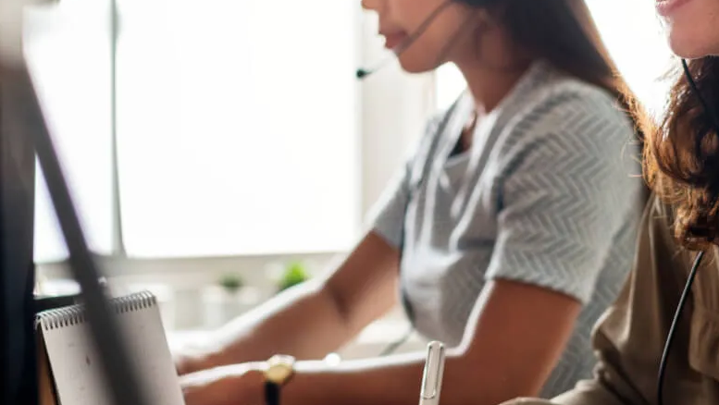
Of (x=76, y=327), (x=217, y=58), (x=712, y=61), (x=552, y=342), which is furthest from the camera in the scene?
(x=217, y=58)

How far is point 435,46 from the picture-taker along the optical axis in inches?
75.9

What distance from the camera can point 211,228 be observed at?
300cm

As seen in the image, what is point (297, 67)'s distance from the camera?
9.95 feet

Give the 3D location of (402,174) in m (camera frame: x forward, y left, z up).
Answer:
(2.12, -0.07, 0.04)

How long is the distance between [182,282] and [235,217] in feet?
0.61

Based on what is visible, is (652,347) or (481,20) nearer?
(652,347)

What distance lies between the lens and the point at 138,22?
8.93ft

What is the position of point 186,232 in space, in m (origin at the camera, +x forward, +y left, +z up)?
(2.98, 0.38, -0.07)

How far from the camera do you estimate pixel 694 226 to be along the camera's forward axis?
4.14ft

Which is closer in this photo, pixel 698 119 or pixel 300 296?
pixel 698 119

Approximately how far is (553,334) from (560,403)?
327 millimetres

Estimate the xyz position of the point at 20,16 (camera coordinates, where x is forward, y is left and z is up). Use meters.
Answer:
(0.44, 0.11, 0.06)

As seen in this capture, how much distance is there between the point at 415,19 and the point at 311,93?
1144 mm

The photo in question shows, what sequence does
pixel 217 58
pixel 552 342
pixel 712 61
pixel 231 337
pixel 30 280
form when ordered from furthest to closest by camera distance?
pixel 217 58, pixel 231 337, pixel 552 342, pixel 712 61, pixel 30 280

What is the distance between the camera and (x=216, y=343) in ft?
6.59

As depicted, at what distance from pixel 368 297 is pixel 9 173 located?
57.1 inches

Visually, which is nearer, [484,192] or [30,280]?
[30,280]

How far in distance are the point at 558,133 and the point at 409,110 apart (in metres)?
1.39

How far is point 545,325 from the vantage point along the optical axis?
163 cm

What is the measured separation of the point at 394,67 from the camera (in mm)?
3133

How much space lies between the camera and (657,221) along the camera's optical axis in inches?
53.9

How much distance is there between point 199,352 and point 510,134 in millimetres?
555
